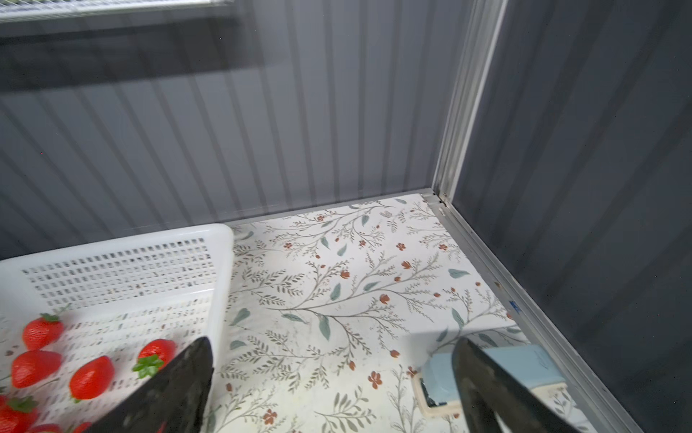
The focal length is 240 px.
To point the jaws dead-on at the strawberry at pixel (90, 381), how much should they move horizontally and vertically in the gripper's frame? left: 29.5cm, down: 21.1cm
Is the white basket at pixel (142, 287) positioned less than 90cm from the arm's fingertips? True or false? true
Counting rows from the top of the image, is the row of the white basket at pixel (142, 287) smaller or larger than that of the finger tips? smaller
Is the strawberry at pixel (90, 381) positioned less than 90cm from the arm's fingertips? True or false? true
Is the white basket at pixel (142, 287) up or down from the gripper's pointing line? down
